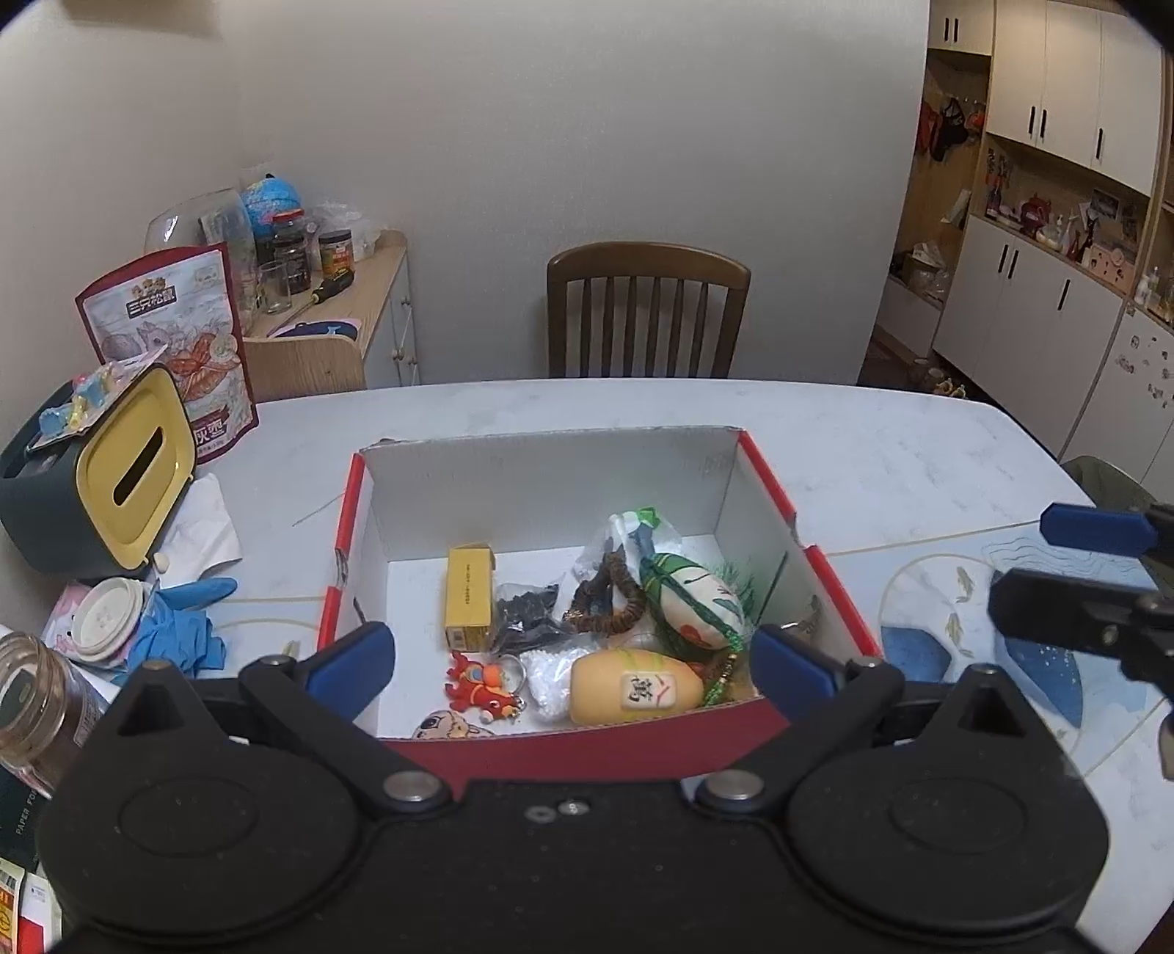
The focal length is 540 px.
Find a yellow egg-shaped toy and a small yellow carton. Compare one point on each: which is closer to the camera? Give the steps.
Yellow egg-shaped toy: pixel (597, 689), depth ≈ 25.1 cm
Small yellow carton: pixel (468, 591), depth ≈ 32.4 cm
Compare the depths: 25.1 < 32.4
Answer: yellow egg-shaped toy
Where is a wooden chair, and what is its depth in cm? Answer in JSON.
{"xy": [650, 309], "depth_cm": 109.1}
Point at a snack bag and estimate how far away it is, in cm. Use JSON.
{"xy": [173, 346], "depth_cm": 37.9}
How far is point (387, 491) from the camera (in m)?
0.339
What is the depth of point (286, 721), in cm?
6.9
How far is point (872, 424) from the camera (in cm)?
58.1
